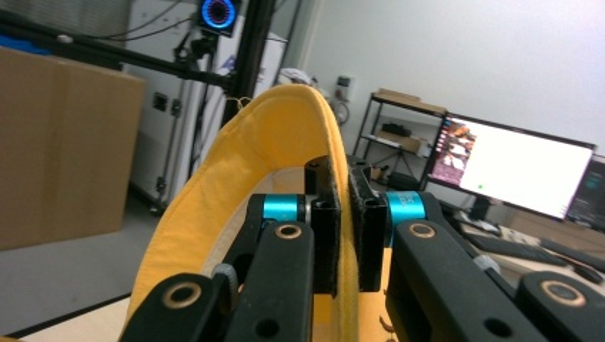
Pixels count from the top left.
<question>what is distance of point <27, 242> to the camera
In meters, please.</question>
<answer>~1.48 m</answer>
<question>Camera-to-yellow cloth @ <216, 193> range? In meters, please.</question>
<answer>~0.22 m</answer>
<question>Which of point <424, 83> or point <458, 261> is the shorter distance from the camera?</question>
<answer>Point <458, 261></answer>
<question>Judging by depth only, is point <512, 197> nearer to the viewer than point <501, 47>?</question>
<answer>Yes</answer>
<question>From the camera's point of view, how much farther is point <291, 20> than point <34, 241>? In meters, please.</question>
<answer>~1.77 m</answer>
